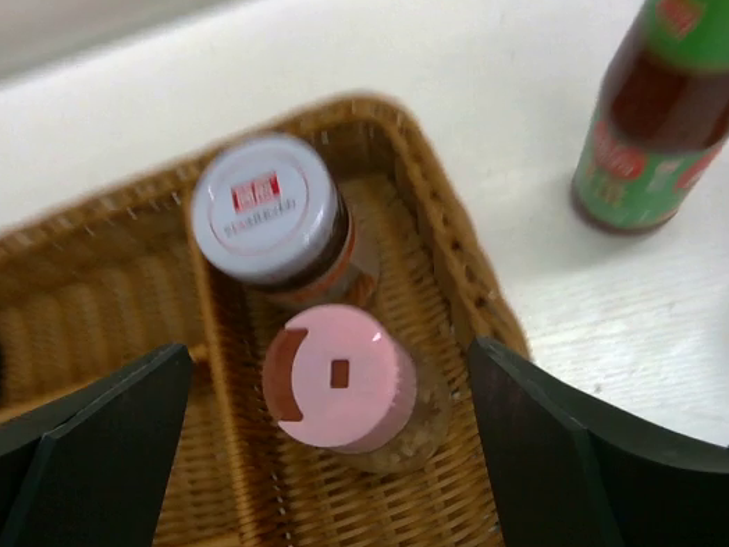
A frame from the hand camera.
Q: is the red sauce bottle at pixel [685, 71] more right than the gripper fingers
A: Yep
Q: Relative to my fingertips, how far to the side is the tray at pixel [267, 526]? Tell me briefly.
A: Probably 0.029m to the left.
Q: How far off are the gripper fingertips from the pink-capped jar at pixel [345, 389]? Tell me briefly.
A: It's 0.028m.
